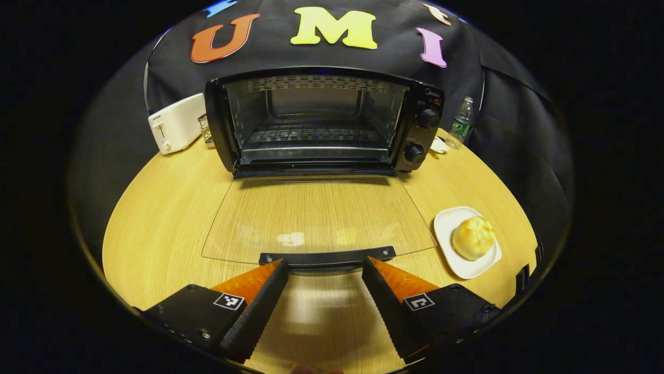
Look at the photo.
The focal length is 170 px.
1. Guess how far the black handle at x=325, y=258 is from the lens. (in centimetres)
15.1
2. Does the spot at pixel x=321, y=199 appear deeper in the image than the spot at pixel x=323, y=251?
Yes
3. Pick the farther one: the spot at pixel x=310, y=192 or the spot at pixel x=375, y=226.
spot at pixel x=310, y=192
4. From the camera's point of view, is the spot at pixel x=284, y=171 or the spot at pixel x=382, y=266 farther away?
spot at pixel x=284, y=171
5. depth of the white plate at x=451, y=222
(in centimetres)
21.0
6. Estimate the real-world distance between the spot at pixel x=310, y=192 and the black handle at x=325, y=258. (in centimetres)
11.8
